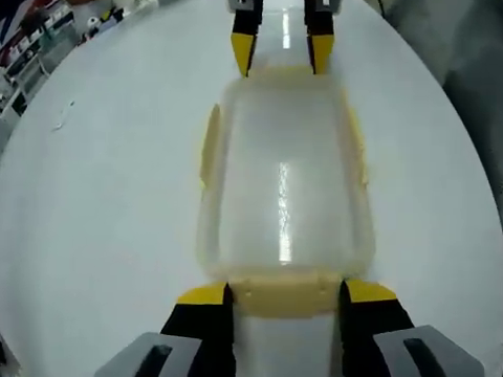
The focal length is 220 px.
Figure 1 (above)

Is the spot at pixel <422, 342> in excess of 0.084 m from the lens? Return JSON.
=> {"answer": false}
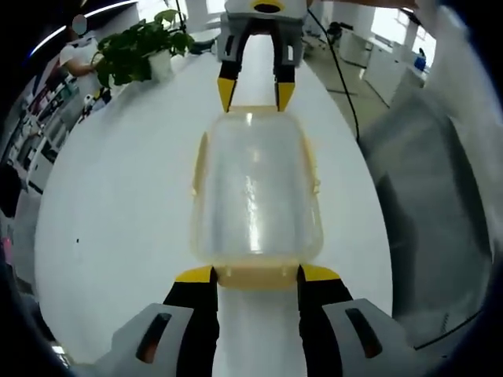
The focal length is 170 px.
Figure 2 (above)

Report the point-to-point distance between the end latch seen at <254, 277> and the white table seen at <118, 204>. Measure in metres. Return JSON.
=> {"answer_m": 0.274}
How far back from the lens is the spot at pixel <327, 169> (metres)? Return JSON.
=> {"answer_m": 0.245}
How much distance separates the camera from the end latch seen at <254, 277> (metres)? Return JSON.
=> {"answer_m": 0.113}
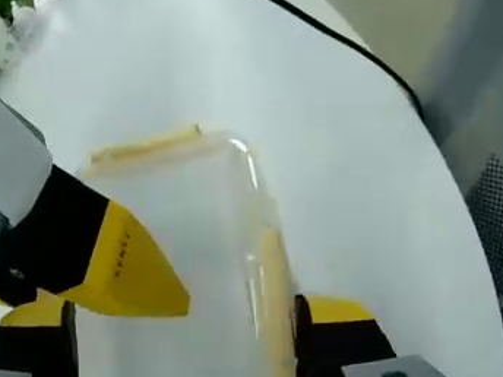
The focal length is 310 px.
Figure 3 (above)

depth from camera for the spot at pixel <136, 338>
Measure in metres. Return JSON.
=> {"answer_m": 0.176}
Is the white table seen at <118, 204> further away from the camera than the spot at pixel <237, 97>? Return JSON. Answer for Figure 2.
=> {"answer": false}
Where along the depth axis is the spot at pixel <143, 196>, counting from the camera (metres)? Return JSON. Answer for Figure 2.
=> {"answer_m": 0.232}
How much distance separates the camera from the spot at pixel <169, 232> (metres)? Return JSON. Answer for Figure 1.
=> {"answer_m": 0.156}
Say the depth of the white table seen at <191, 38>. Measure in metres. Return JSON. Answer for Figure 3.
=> {"answer_m": 0.302}
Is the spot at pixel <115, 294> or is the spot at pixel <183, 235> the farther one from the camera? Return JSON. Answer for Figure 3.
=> {"answer": "spot at pixel <183, 235>"}
